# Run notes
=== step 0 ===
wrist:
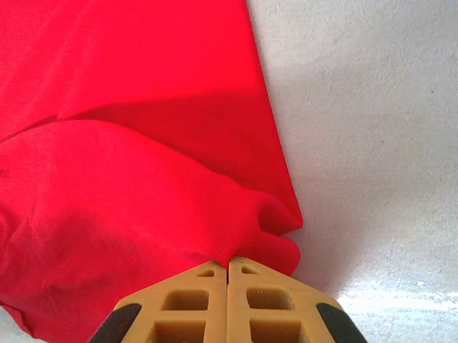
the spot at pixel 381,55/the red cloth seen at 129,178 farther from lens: the red cloth seen at 129,178
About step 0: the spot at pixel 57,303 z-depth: 26.7 cm
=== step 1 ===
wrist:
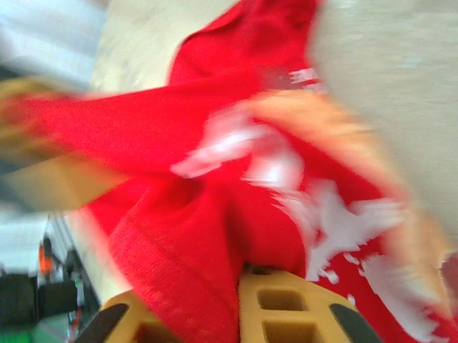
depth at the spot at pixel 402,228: 14.1 cm
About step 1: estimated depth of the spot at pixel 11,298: 41.0 cm
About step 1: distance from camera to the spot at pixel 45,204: 12.4 cm
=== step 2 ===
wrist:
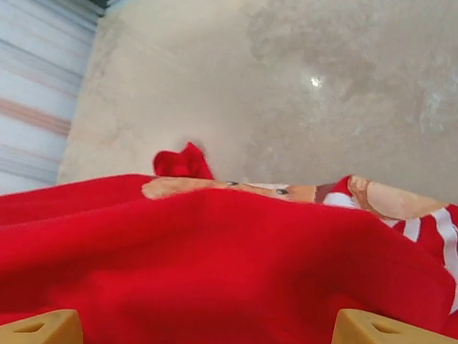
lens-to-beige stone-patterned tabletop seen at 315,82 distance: 33.8 cm
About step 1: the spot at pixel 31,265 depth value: 75.8 cm
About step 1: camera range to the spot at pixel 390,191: 14.5 cm
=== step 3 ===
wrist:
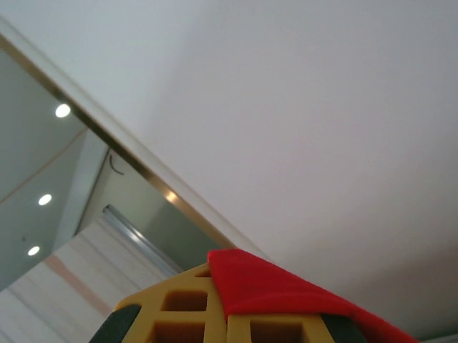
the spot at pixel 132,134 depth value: 91.8 cm
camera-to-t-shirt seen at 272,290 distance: 7.0 cm
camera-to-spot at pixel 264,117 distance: 68.9 cm
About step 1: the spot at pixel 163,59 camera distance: 38.8 cm
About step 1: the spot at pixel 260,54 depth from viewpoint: 24.1 cm
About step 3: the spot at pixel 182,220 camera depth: 326.2 cm
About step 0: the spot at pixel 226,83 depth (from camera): 16.6 cm
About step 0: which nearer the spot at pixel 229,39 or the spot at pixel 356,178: the spot at pixel 356,178
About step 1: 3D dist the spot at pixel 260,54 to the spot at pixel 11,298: 48.1 cm
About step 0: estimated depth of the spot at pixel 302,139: 15.2 cm
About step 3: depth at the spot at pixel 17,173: 241.2 cm
